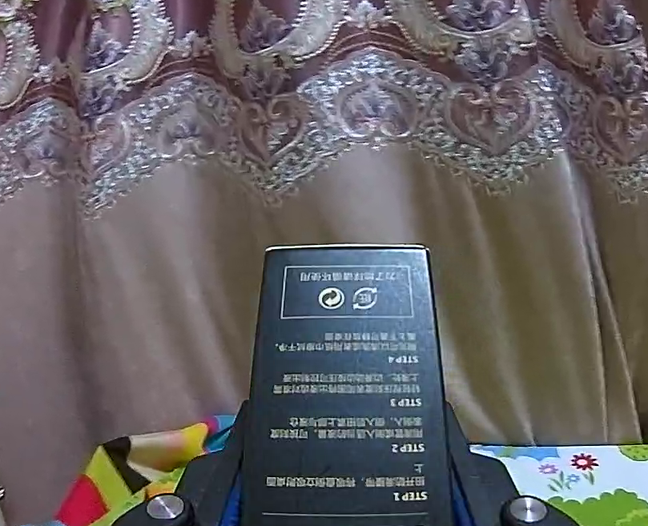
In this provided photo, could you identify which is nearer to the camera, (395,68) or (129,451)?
(129,451)

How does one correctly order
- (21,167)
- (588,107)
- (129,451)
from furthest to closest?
1. (21,167)
2. (588,107)
3. (129,451)

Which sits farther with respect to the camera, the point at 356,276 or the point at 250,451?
the point at 356,276

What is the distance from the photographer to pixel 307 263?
0.11 metres

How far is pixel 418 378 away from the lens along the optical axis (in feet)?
0.30

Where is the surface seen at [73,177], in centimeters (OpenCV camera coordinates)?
(-39.2, -13.6, 69.5)

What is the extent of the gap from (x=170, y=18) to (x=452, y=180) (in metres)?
0.51

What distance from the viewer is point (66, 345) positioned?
72.0 cm

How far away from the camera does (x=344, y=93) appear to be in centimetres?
65.1

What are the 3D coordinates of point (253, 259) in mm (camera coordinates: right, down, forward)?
(-103, -5, 721)

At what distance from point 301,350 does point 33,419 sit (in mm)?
794

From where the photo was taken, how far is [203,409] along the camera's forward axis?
777 millimetres

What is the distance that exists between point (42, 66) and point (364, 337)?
2.814 ft

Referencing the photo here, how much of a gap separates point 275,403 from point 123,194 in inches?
26.11

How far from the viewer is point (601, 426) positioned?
2.166ft

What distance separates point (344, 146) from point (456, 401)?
1.333 feet

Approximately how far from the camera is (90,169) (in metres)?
0.65

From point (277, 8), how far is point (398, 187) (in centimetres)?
30.7

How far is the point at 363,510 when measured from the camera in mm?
77

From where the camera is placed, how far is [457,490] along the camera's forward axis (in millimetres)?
81

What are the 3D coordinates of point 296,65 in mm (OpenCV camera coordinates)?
(-38, -268, 632)

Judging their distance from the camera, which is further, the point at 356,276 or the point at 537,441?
the point at 537,441

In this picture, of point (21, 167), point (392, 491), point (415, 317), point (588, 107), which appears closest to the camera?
point (392, 491)
